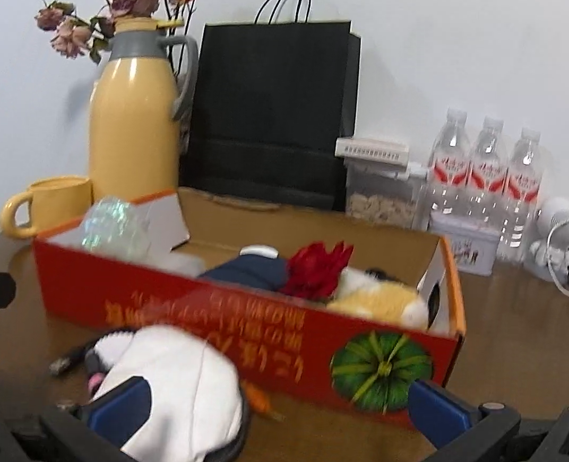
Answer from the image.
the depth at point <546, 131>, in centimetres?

54 centimetres

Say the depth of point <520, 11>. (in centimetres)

51 centimetres

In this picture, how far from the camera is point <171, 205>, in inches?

19 inches

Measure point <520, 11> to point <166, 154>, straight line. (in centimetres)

63 centimetres

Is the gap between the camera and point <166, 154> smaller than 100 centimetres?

yes

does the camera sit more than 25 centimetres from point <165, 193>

yes

